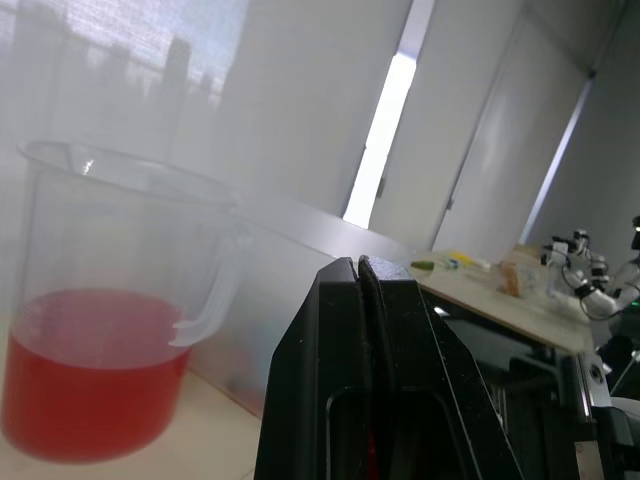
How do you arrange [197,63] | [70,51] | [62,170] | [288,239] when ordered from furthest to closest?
1. [197,63]
2. [70,51]
3. [288,239]
4. [62,170]

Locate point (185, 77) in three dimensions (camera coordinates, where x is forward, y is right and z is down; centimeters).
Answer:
(73.4, -25.1, -30.5)

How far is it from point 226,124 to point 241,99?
65 mm

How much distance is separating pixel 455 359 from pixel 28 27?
68.5 cm

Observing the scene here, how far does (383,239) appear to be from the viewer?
63.1 cm

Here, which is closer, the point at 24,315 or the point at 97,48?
the point at 24,315

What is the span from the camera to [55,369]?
0.33 meters

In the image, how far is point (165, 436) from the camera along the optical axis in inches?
16.00

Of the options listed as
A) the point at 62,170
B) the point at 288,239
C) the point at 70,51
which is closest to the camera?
the point at 62,170

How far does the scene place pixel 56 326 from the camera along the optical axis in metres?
0.32

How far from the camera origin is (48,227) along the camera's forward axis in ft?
0.99

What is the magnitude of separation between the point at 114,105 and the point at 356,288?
70.6cm

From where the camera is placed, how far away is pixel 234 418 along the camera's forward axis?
1.499 ft

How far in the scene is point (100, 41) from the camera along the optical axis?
59.3cm

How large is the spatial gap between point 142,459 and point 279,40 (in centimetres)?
83.7

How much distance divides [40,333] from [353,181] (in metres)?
1.13

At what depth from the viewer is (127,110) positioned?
667 millimetres

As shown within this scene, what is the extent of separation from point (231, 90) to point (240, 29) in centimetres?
12.0

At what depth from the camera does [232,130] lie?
0.87 m

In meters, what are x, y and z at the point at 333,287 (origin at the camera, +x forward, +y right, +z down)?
(0.073, 0.003, 0.009)

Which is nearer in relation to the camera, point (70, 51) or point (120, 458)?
point (120, 458)

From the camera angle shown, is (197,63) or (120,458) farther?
(197,63)

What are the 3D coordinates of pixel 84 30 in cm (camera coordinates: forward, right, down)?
(57.1, -34.3, -30.8)
